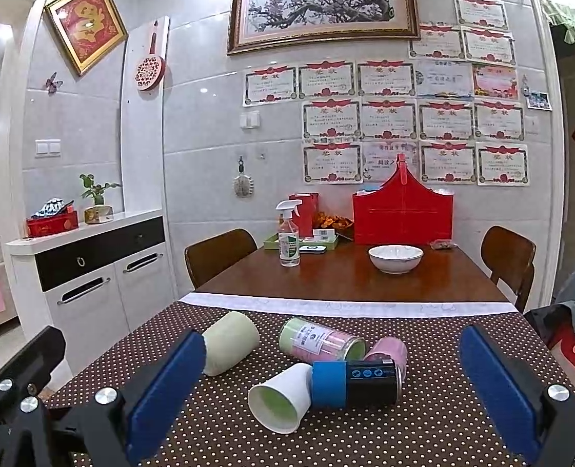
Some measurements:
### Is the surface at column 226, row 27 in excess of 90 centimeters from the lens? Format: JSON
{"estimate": true}

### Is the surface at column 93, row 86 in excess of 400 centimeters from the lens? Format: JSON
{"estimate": false}

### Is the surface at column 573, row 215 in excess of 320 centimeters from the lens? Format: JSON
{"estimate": false}

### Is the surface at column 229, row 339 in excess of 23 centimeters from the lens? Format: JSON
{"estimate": true}

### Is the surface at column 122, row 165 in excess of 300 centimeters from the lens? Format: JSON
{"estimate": false}

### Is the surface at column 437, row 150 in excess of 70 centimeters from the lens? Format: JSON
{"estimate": true}

